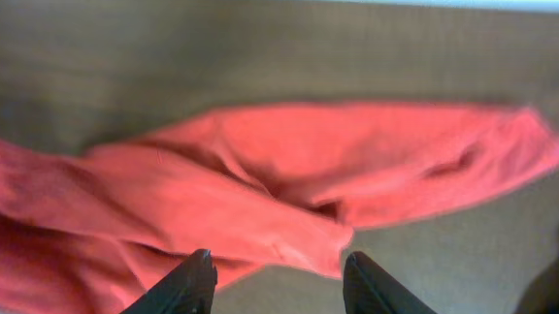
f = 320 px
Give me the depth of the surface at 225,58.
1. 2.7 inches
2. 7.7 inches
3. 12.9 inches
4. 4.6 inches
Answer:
3
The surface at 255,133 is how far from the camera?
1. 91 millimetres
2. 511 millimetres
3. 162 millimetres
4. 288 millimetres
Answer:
4
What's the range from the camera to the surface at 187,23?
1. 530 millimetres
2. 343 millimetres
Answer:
2
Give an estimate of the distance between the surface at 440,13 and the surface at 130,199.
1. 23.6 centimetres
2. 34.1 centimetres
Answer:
2
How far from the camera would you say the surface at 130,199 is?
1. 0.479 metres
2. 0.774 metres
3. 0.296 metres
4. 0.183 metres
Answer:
3
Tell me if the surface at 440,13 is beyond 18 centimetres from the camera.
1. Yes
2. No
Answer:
1
